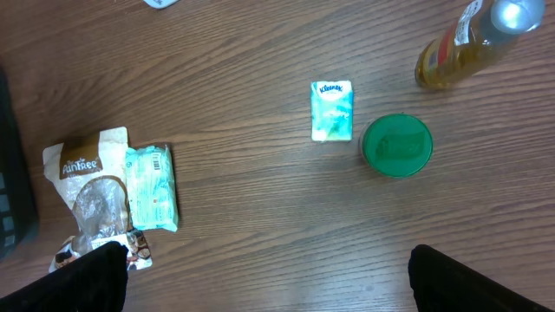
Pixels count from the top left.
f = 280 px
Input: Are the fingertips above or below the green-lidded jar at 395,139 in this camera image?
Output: The fingertips appear below the green-lidded jar at 395,139 in the camera image.
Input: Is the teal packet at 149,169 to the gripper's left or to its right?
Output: My answer: left.
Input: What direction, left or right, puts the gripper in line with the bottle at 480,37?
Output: Should be right.
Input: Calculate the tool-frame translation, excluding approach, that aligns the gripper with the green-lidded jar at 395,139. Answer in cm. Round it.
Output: Shift 12 cm right and 3 cm down.
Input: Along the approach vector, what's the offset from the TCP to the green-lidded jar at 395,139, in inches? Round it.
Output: 8 in in the pointing direction.
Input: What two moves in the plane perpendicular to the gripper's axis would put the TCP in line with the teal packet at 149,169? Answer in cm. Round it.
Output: It's 19 cm left and 12 cm down in the gripper's frame.
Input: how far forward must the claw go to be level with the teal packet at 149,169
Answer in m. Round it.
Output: 0.30 m more.
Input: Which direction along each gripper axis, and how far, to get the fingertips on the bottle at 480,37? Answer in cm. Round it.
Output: The fingertips will meet the bottle at 480,37 after a gripper-frame move of 16 cm right, 6 cm up and 16 cm forward.
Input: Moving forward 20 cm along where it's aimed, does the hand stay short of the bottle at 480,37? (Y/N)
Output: N
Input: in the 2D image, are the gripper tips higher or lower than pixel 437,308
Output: In the 2D image, the gripper tips appear higher than pixel 437,308.
